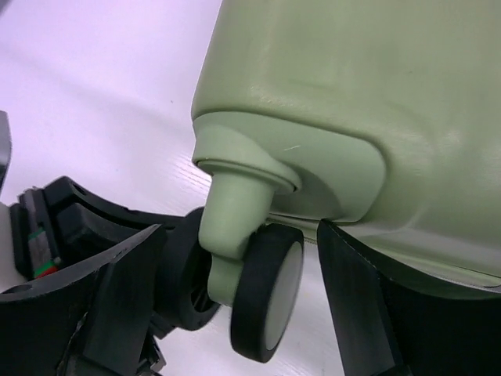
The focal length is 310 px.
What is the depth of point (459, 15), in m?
0.117
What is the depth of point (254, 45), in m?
0.115
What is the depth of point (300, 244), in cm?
13.9
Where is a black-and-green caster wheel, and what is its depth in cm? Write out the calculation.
Pixel: (270, 293)
Opposite edges: (250, 358), (283, 225)
Apparent size = √((283 - 250)² + (358 - 225)²) = 137 px
Actual size ≈ 5.4 cm
Depth = focal length × actual size / apparent size = 310 × 5.4 / 137 = 12.2 cm
